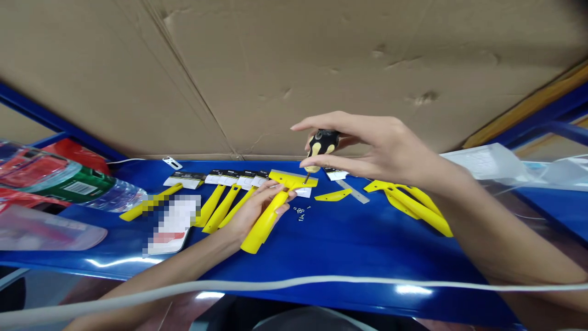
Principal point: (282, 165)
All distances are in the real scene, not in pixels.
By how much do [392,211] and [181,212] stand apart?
0.53 m

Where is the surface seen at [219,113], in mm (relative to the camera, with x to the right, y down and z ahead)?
(-146, -160, 335)

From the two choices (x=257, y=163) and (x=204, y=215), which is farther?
(x=257, y=163)

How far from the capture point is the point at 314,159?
6.35 inches

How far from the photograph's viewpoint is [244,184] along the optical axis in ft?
1.28

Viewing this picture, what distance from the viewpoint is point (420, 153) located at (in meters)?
0.13

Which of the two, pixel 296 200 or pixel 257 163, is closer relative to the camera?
pixel 296 200

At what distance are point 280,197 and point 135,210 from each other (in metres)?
0.37

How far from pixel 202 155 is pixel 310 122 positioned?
0.49 metres

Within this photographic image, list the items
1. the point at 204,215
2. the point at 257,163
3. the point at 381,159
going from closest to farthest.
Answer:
1. the point at 381,159
2. the point at 204,215
3. the point at 257,163

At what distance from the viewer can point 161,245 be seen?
0.30 meters

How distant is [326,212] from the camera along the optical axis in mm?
334

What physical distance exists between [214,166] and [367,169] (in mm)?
499

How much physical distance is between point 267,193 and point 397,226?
0.941ft

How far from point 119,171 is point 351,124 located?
2.601 feet

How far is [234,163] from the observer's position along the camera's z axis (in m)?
0.51

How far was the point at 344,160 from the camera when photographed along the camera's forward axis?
0.15 metres

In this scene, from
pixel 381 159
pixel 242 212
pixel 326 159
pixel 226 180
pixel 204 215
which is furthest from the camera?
pixel 226 180

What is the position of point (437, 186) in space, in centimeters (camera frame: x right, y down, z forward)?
(15.1, 2.7, 14.1)

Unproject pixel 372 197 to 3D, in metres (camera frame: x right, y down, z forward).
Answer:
(0.222, 0.101, 0.358)

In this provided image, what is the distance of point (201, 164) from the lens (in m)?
0.53

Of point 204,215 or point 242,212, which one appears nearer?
point 242,212

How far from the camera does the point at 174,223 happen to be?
386mm
